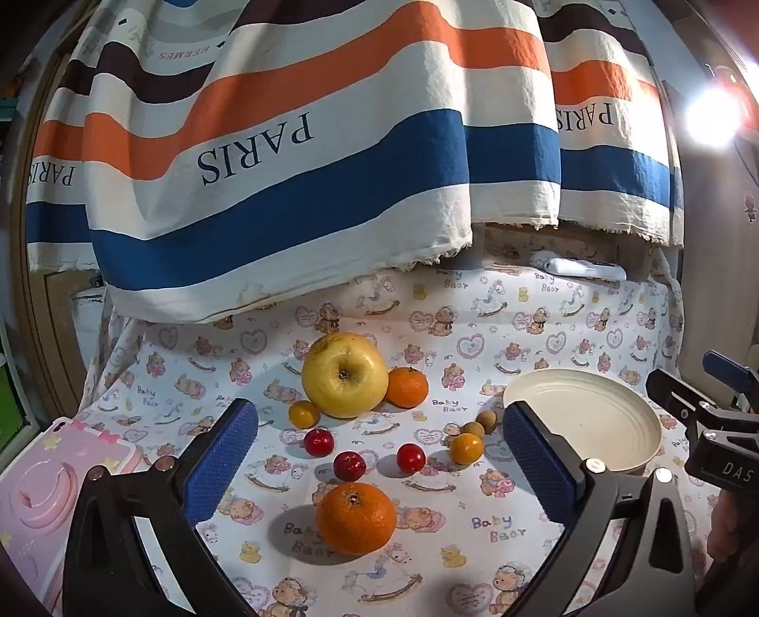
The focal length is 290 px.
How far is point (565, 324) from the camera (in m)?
0.34
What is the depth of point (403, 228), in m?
0.21
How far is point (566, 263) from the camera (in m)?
0.32
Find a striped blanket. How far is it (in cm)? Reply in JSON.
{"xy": [230, 155], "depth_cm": 23.1}
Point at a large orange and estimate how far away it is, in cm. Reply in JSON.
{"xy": [356, 519], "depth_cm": 13.6}
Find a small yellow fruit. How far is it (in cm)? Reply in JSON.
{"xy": [304, 414], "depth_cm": 26.5}
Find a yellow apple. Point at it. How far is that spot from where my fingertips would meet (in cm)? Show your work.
Where the fingertips would meet: at (377, 392), depth ≈ 13.1 cm
Yellow apple: at (344, 367), depth ≈ 26.6 cm
Ahead = object depth - fingertip depth = 26.6 - 13.1 = 13.5 cm
Right of the fingertips ≈ -3.1 cm
Down from the fingertips ≈ 1.2 cm
Total distance = √(ahead² + right² + down²) = √(13.5² + (-3.1)² + 1.2²) = 13.9 cm
